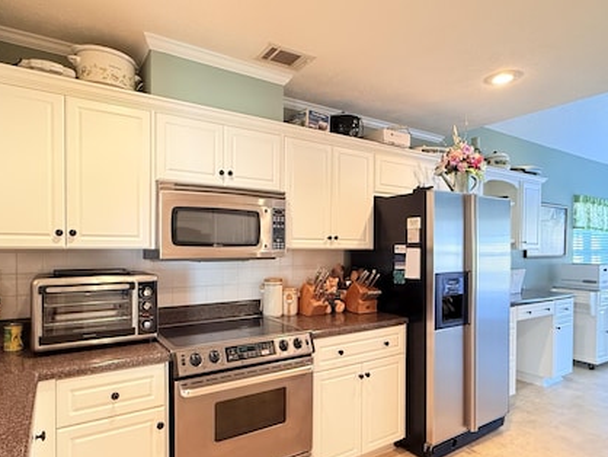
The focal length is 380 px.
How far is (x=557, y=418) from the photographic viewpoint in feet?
10.9

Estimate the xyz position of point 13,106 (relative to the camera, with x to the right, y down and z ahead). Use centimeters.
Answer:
(-134, -55, 171)

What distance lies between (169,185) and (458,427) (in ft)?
8.43

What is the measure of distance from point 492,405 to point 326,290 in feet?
5.07

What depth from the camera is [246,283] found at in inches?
106

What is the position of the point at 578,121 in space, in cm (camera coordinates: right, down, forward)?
(352, -135, 523)

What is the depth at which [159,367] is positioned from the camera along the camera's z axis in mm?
1712

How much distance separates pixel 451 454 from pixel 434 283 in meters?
1.26

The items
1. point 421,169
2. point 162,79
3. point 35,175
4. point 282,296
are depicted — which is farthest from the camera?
point 421,169

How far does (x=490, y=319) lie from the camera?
2880 mm

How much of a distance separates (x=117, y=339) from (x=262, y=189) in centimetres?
122

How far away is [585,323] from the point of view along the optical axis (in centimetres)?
483

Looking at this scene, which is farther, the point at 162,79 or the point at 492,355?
the point at 492,355

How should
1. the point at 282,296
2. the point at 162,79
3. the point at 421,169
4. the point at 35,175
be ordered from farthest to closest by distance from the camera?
1. the point at 421,169
2. the point at 282,296
3. the point at 162,79
4. the point at 35,175

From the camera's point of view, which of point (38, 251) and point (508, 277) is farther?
point (508, 277)

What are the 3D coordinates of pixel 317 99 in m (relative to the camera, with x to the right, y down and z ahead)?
(0.09, -1.00, 3.08)

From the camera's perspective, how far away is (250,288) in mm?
2720

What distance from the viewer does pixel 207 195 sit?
217 centimetres

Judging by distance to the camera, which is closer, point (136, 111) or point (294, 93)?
point (136, 111)

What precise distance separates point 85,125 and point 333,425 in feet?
7.21

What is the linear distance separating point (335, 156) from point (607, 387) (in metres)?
3.95

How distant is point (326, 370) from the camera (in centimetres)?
227

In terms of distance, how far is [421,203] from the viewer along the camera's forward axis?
265 cm
